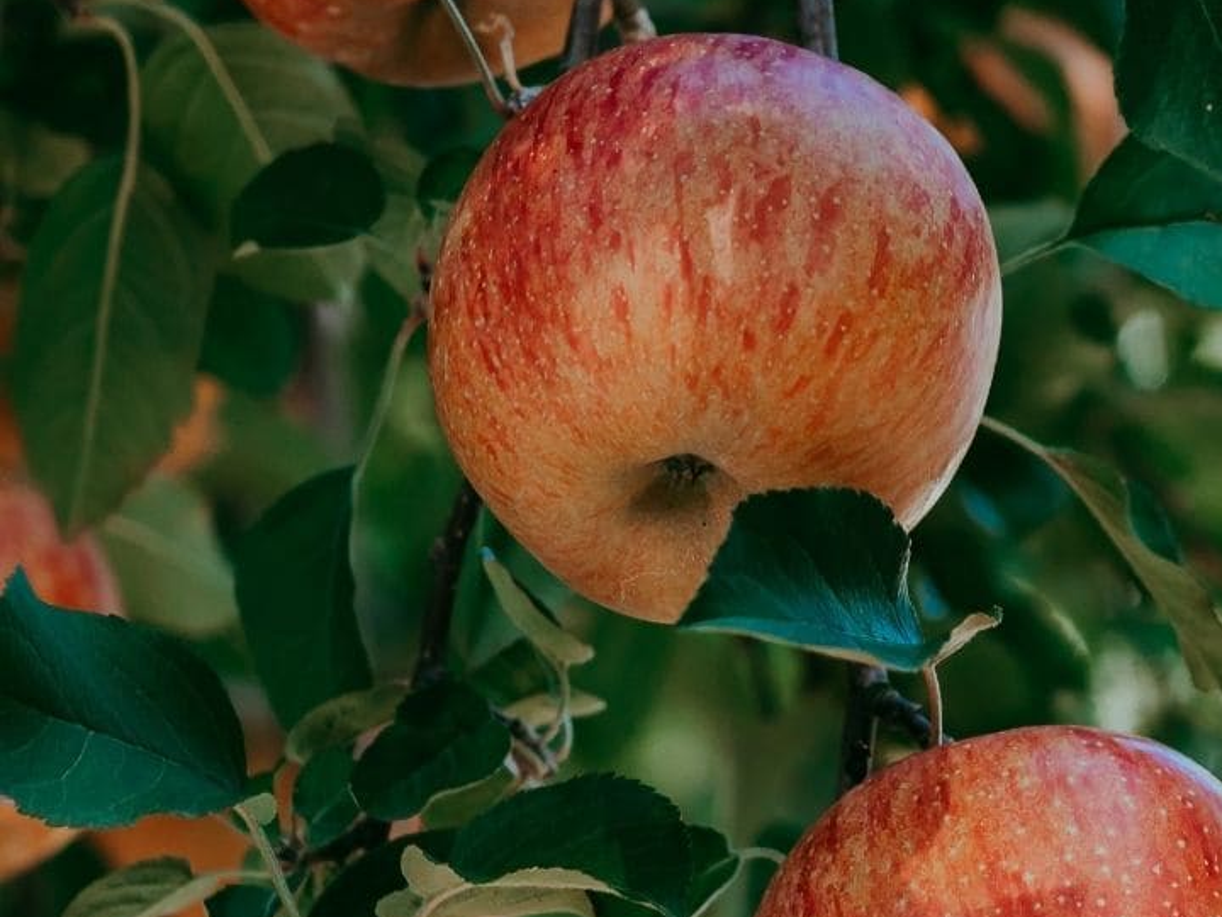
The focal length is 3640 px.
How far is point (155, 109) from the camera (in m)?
0.71
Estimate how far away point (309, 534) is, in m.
0.65
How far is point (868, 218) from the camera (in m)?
0.50
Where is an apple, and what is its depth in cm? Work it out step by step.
Pixel: (705, 308)
Endpoints: (452, 450), (958, 162)
Span in the image = √((958 − 452)² + (450 − 162)²) = 582 px
True span ≈ 8.0 cm
Distance = focal length × true span ÷ span in the image = 3640 × 8.0 ÷ 582 = 50.0 cm
